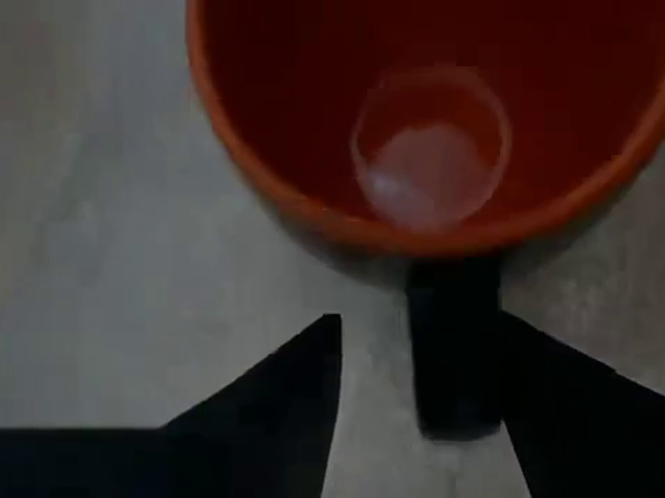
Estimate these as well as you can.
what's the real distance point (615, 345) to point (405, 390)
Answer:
around 8.5 cm
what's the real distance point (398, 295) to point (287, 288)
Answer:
around 4.7 cm
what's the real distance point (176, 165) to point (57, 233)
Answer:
around 6.6 cm
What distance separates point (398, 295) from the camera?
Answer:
around 18.3 cm
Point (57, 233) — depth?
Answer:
around 21.9 cm
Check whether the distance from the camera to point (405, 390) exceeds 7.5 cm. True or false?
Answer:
true
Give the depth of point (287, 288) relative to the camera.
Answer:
around 19.4 cm
